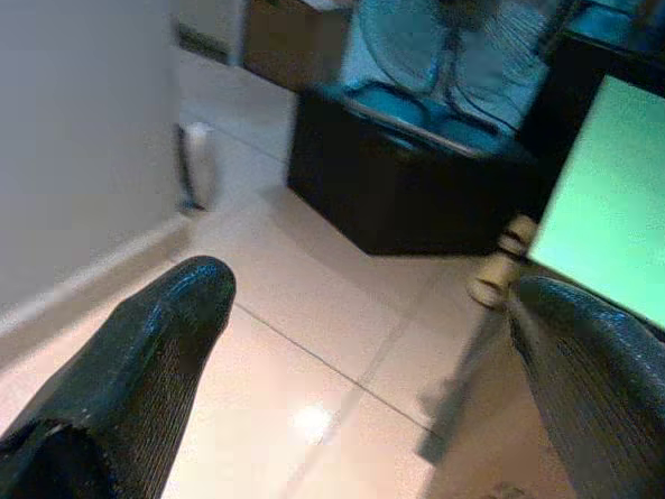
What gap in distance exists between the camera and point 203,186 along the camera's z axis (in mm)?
1057

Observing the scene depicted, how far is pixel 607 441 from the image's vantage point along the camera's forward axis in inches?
2.70

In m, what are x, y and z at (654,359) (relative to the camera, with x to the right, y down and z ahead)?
(0.048, 0.016, 0.067)

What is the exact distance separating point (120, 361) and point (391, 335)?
36.04 inches

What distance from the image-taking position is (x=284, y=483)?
0.72 m

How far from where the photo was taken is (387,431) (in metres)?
0.81

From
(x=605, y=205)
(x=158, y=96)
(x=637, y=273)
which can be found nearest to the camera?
(x=637, y=273)

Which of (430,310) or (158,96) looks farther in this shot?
(430,310)

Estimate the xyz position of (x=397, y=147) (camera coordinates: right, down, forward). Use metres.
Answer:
(0.135, -0.210, 0.944)

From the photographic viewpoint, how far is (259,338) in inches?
34.96

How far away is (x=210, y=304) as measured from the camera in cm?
9.0

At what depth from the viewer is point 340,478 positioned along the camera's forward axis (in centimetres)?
74.2

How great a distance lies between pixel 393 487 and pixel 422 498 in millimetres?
51

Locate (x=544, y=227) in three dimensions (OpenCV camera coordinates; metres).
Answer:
(0.191, -0.020, 0.411)

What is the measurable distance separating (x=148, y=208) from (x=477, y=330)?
28.82 inches

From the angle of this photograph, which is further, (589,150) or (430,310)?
(430,310)

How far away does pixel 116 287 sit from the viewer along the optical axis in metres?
0.89

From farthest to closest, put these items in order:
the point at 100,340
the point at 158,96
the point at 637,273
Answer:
the point at 158,96
the point at 637,273
the point at 100,340

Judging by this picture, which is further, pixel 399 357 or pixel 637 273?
pixel 399 357

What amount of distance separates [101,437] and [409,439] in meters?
0.84

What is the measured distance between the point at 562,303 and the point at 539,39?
37.16 inches

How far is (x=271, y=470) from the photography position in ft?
2.40

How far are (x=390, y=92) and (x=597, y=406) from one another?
1129 millimetres
